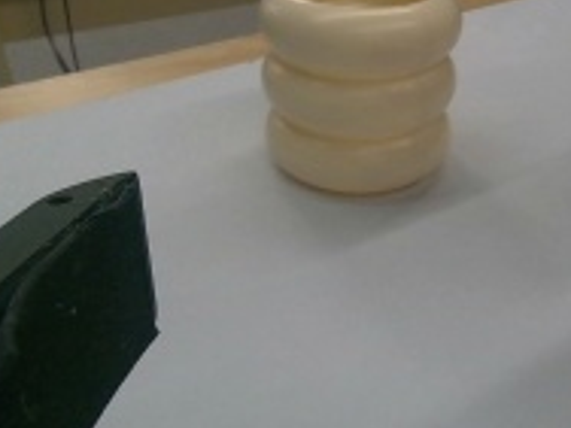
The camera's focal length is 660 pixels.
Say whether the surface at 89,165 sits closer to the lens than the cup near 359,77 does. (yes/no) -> no
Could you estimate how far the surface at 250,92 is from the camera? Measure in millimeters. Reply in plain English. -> The surface at 250,92 has a depth from the camera of 462 millimeters.
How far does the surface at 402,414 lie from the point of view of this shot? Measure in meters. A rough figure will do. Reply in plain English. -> In camera coordinates, the surface at 402,414 has a depth of 0.23 meters.
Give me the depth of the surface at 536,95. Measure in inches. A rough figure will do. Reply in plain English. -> The estimated depth of the surface at 536,95 from the camera is 17 inches.
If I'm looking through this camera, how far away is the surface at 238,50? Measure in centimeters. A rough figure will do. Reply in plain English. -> From the lens, the surface at 238,50 is about 58 centimeters away.
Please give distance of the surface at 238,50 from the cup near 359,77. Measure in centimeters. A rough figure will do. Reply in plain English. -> From the surface at 238,50 to the cup near 359,77 it is 29 centimeters.
